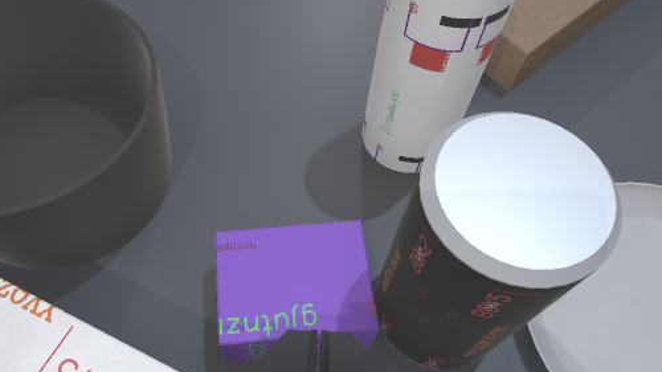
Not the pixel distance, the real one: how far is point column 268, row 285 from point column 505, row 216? 0.117 m
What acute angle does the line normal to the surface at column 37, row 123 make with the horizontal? 90 degrees
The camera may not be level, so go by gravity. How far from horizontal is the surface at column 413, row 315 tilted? 90 degrees
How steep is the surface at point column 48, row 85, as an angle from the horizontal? 83 degrees
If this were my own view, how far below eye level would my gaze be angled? 59 degrees
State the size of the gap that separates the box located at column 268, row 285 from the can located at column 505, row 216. 0.005 m
